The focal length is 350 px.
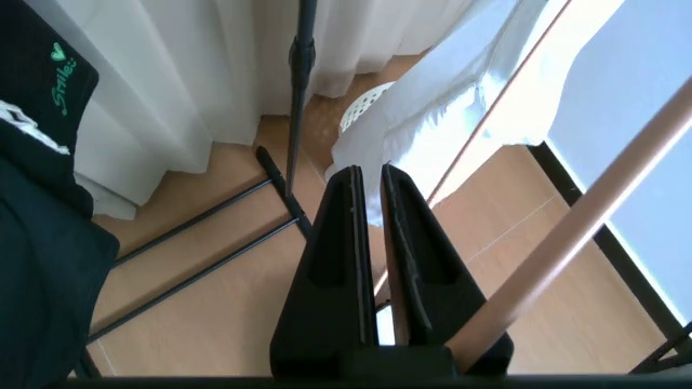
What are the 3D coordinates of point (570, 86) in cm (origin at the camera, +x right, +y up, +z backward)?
(80.2, 38.0, -121.6)

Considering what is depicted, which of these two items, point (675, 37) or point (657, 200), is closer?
point (675, 37)

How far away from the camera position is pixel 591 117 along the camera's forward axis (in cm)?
120.2

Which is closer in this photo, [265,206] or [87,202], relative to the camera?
[87,202]

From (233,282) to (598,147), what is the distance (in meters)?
1.348

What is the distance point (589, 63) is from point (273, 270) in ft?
4.037

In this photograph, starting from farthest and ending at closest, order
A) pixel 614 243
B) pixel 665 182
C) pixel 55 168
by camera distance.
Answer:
pixel 614 243 → pixel 665 182 → pixel 55 168

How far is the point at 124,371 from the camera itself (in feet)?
3.422

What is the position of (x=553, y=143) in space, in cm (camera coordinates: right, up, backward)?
(84.5, 21.0, -138.8)

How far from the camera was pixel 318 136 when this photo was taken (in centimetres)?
134.4

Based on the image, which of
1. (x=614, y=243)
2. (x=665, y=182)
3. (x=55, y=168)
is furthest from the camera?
(x=614, y=243)

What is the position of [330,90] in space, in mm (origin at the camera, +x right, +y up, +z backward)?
(-34, 392, -1308)

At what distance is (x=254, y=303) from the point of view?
1158mm

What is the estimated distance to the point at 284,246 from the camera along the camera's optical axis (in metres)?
1.217

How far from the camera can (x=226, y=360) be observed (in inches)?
43.42

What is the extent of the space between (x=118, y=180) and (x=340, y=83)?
76.7 cm

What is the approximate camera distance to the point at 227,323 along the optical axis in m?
1.130

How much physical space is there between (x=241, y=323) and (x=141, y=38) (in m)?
0.857

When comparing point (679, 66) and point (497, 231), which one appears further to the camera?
point (497, 231)

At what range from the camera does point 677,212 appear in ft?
3.767

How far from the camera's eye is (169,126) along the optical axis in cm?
85.1

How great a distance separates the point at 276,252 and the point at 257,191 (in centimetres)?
22.2

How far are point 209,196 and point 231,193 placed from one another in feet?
0.247
